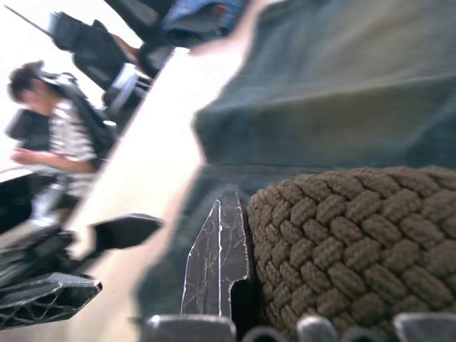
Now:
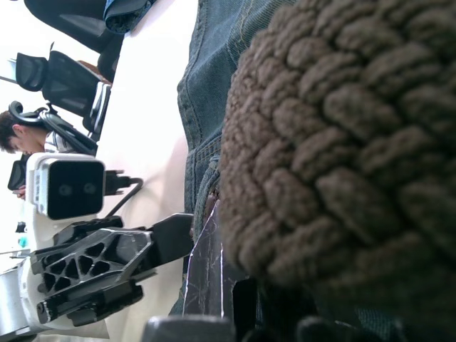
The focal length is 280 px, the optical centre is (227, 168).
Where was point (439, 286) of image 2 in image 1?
on the gripper
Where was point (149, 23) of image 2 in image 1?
[212, 54]
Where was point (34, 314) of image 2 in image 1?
out of view
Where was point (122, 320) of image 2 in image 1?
out of view
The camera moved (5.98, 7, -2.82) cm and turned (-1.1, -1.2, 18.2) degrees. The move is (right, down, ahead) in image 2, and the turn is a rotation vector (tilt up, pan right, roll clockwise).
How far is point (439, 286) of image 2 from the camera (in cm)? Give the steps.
Same point in image 1: it moves with the camera, so can't triangulate
Depth ≈ 5.3 cm
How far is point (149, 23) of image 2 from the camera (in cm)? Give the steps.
Same point in image 1: (212, 54)
Lens distortion: small
Corrected for the turn = (212, 54) rotated by (1.1, 1.2, -18.2) degrees = (182, 58)
Shift in y = 58 − 23 = 35 px
Pixels from centre = 58 − 168 = -110 px
Depth = (focal length × move down − pixels from centre × move ahead) / shift = (280 × 7 − (-110) × (-2.82)) / 35 = (1960 − 310.2) / 35 = 1649.8 / 35 = 47.1 cm
